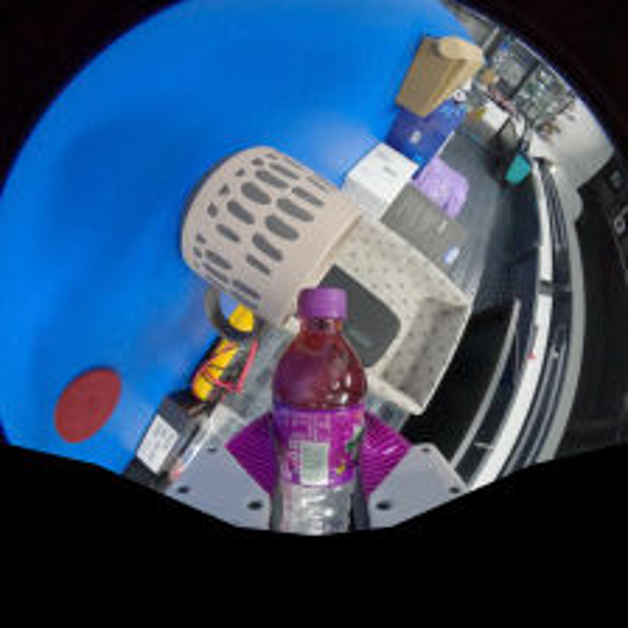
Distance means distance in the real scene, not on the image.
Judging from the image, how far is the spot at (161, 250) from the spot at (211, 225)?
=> 46 mm
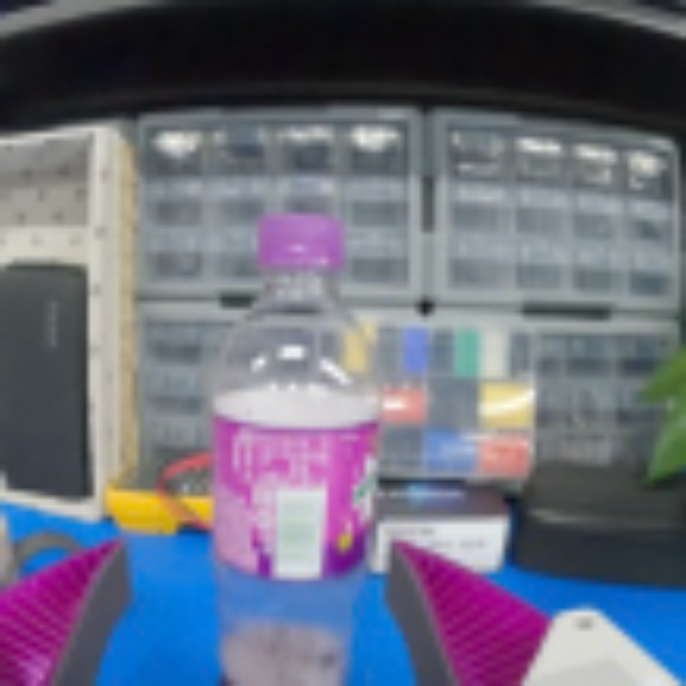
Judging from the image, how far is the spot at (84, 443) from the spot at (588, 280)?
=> 488 mm
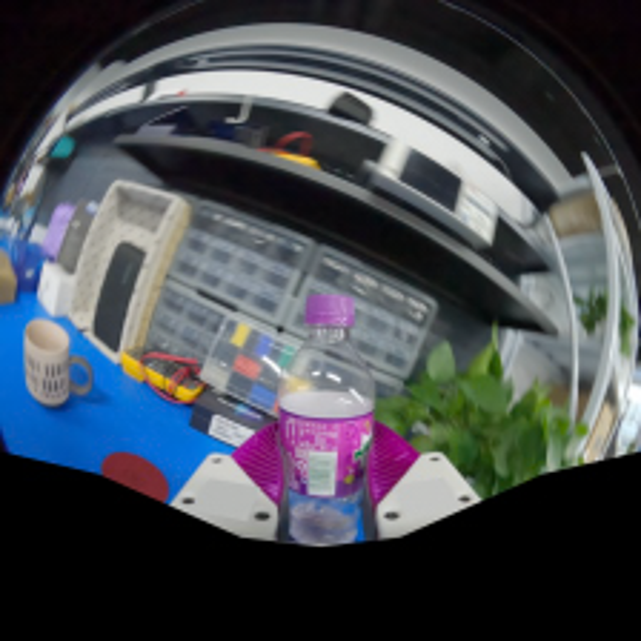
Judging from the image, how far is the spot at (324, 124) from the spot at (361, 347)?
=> 504 mm
